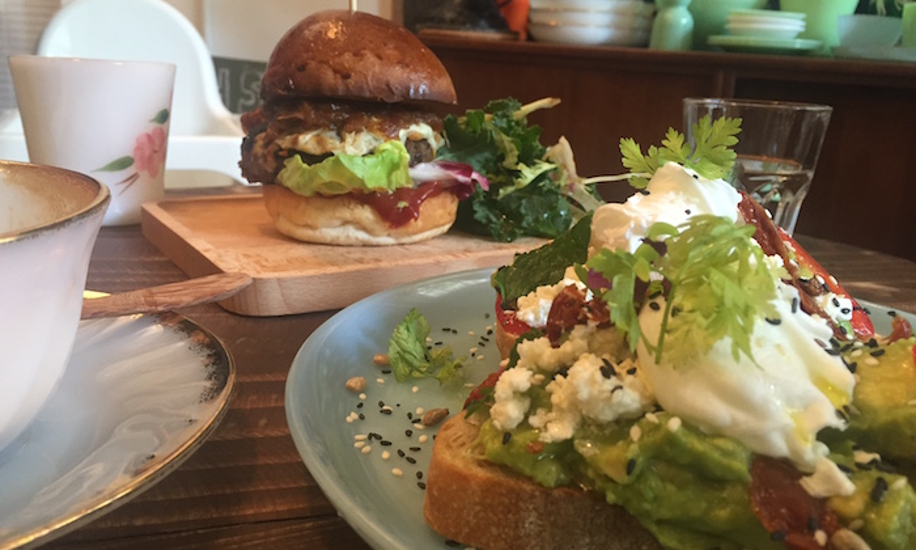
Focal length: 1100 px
So how far away from us is the drinking glass in this picture? Answer in a sentence.
The estimated depth of the drinking glass from the camera is 641mm.
So which is further, the spot at (626,428) or the spot at (774,186)? Answer in a sentence.
Out of the spot at (626,428) and the spot at (774,186), the one further from the camera is the spot at (774,186).
Which of the two, the burger patty or the spot at (772,360), is further from the camera? Answer in a sentence.
Out of the burger patty and the spot at (772,360), the one further from the camera is the burger patty.
What's the depth of the burger in this frame? Answer in a sentence.
The depth of the burger is 642mm.
camera to the spot at (334,42) distance pls
Answer in a sentence.
Seen from the camera, the spot at (334,42) lies at a depth of 637mm.
Using depth, how far is the burger patty near (323,119) from the burger near (355,134)? Answer in a sentence.
The straight-line distance between the burger patty near (323,119) and the burger near (355,134) is 21mm.
